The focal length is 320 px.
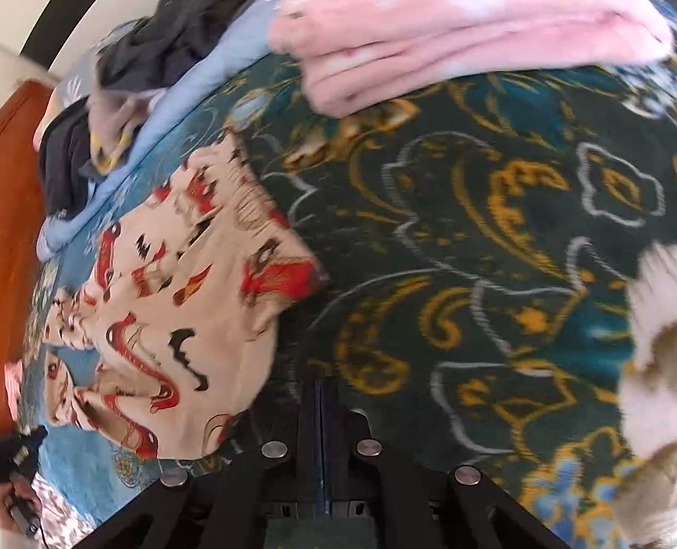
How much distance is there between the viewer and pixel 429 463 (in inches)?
4.37

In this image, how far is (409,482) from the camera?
6.1cm

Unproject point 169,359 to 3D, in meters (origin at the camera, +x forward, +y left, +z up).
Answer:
(0.165, 0.100, -0.049)

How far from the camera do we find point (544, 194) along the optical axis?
12.2cm

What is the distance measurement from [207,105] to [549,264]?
432 millimetres

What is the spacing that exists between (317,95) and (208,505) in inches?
8.77

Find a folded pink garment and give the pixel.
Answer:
(444, 22)

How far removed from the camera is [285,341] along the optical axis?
6.52 inches

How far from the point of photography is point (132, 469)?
0.202m

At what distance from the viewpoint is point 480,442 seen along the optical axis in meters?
0.105

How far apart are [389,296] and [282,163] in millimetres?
135

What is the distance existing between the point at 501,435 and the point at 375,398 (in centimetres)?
5.8

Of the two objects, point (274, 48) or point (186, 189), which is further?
point (186, 189)

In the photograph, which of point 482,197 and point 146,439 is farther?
point 146,439

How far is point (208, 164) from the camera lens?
0.257 metres

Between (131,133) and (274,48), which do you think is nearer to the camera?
(274,48)

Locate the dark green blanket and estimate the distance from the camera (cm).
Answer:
(469, 269), 13.1 cm

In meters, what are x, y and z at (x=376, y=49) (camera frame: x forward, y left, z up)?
(0.163, -0.026, 0.143)

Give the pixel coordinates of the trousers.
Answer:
[190,321]

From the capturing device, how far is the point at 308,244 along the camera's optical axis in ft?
0.590
